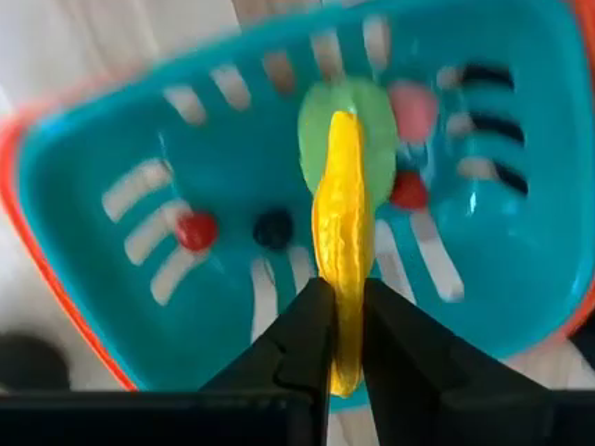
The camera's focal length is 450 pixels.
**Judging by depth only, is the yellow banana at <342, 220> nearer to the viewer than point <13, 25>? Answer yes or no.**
Yes.

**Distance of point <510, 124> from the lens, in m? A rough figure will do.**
0.21 meters.

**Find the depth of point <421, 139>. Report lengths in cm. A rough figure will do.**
23 centimeters.

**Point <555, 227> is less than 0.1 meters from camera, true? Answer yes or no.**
No.

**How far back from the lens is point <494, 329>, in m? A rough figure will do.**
0.21 meters.

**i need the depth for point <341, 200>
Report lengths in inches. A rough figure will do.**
4 inches.

